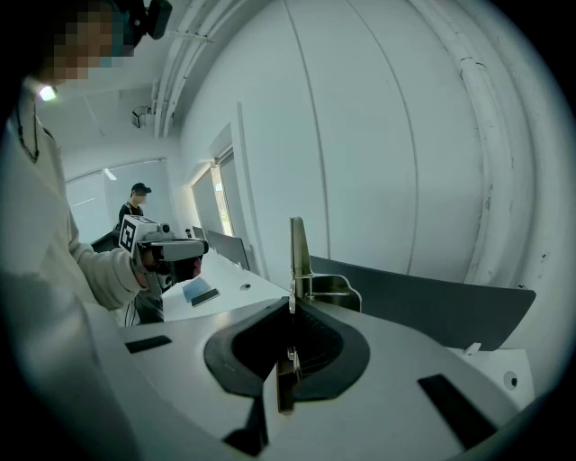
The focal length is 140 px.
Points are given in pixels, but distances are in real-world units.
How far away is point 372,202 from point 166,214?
9.564ft

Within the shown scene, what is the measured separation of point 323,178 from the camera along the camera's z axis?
477 millimetres

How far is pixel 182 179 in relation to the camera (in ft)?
6.608

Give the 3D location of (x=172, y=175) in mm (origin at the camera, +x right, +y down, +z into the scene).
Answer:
(-2087, -1003, 1883)

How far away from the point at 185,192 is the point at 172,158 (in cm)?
69.4

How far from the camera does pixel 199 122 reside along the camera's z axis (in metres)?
1.059

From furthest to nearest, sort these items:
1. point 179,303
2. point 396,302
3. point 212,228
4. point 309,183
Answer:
1. point 212,228
2. point 179,303
3. point 309,183
4. point 396,302

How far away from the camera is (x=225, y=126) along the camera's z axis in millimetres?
752

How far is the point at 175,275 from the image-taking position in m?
0.228

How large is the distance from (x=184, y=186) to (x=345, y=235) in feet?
9.105

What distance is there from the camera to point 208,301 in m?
0.637

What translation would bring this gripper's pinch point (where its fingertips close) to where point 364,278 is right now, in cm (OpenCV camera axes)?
(22.5, 8.5, 24.5)

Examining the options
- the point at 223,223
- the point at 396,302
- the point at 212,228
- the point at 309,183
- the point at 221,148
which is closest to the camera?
the point at 396,302

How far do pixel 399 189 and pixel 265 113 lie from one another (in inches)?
26.61

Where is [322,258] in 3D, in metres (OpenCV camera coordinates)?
(0.112, 0.092, 0.435)

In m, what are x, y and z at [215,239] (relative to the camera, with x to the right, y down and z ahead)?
(-0.695, 0.085, 1.193)

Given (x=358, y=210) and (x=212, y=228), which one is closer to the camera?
(x=358, y=210)

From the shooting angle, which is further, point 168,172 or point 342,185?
point 168,172

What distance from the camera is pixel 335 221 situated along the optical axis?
1.633 feet

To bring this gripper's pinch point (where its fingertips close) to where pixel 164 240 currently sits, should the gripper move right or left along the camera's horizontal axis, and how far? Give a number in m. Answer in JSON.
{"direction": "left", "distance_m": 0.239}

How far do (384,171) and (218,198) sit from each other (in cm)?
157.9

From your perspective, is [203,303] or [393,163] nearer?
[393,163]

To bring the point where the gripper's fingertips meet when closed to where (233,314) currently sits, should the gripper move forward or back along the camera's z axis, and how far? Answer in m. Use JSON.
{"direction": "back", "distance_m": 0.029}

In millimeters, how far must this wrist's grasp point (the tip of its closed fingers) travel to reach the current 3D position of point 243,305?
625

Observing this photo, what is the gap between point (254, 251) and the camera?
0.902 meters

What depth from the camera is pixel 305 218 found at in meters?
0.582

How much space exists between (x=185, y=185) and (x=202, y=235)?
1171 millimetres
